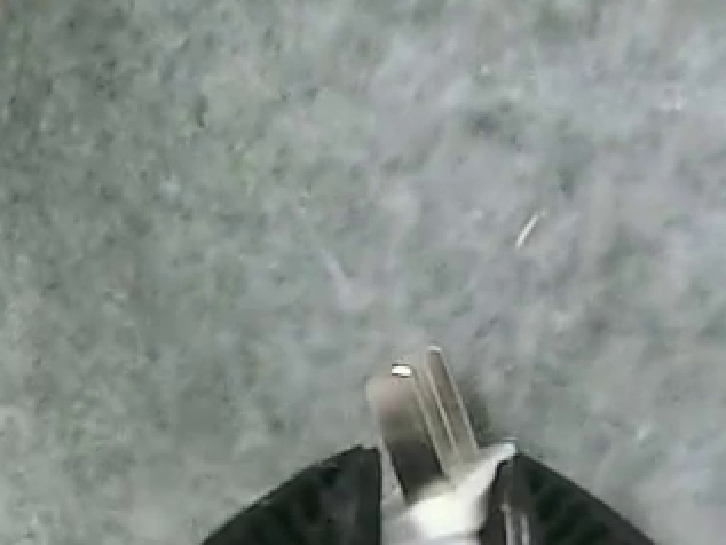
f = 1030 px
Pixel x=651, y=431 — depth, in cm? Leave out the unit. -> 12.2
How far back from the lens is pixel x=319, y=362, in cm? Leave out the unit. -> 14.8
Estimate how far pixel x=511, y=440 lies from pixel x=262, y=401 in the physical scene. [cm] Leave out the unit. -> 4.0
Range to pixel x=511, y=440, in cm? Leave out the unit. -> 13.3
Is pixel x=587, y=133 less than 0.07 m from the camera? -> no
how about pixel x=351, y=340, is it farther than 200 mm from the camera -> no
